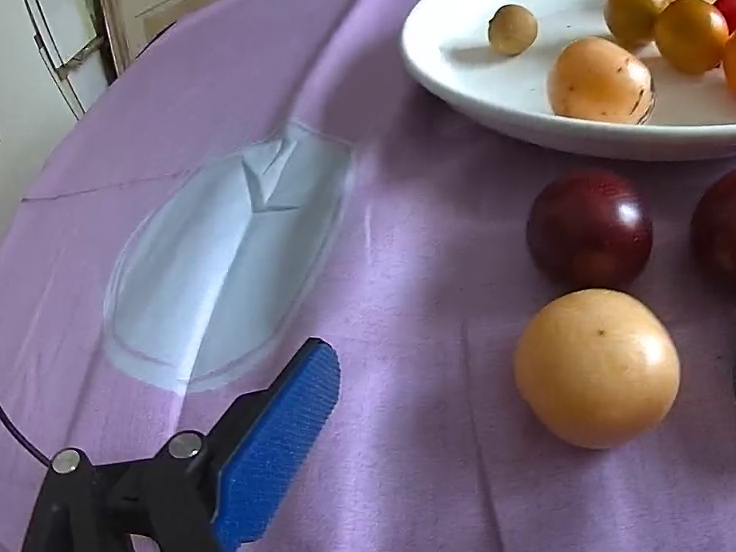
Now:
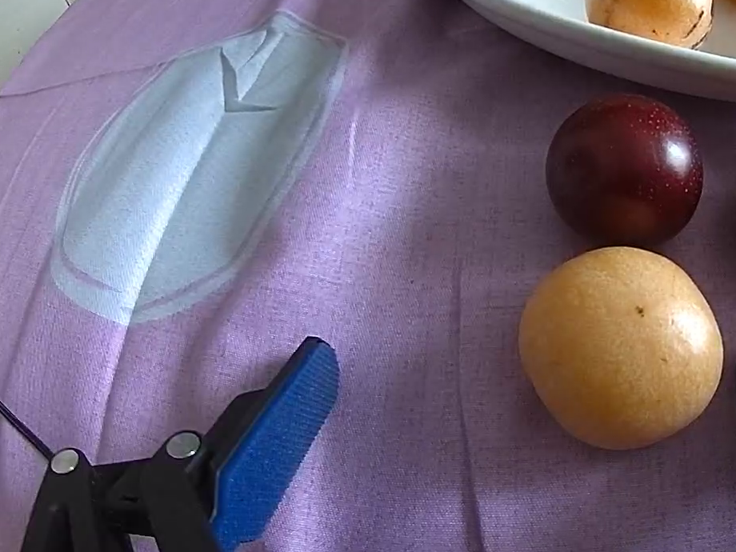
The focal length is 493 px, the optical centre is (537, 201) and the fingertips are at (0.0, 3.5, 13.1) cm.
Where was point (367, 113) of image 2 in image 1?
[377, 204]
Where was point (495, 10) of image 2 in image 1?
[475, 111]
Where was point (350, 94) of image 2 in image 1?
[362, 189]
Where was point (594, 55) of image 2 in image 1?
[558, 139]
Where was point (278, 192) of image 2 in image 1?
[310, 275]
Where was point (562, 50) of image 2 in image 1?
[532, 138]
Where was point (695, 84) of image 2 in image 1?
[645, 151]
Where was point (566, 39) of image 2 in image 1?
[532, 130]
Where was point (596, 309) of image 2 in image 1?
[567, 335]
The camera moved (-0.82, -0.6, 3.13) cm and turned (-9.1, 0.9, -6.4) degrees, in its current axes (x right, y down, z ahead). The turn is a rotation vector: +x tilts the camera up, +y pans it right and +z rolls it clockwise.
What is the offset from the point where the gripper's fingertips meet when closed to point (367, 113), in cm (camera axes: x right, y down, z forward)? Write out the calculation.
Same point in image 1: (377, 204)
Lens distortion: small
Corrected for the turn = (377, 204) rotated by (9.1, -0.9, 6.4) degrees = (371, 106)
Disparity in y = 106 − 113 = -7 px, too small to triangulate
Depth ≈ 15.1 cm
Right of the camera ≈ -5.5 cm
Down from the camera ≈ -2.9 cm
From the fingertips = (right, down, depth) − fingertips = (-5.5, -2.9, 15.1) − (0.0, 3.5, 13.1) = (-5.5, -6.4, 2.0) cm
Between the fingers? no
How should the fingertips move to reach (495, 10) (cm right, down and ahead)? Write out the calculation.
Same point in image 1: (475, 111)
Lens distortion: small
Corrected for the turn = (475, 111) rotated by (9.1, -0.9, 6.4) degrees = (480, 20)
Disparity in x = 480 − 495 = -15 px
Pixels from centre = 480 − 537 = -57 px
Depth = (focal length × move right − pixels from centre × move ahead) / disparity = (493 × (-0.82) − (-57) × 3.13) / (-15) = (-404.26 − (-178.41)) / (-15) = -225.85 / (-15) = 15.1 cm
Right of the camera ≈ -1.4 cm
Down from the camera ≈ -6.2 cm
From the fingertips = (right, down, depth) − fingertips = (-1.4, -6.2, 15.1) − (0.0, 3.5, 13.1) = (-1.4, -9.7, 2.0) cm
Between the fingers? no
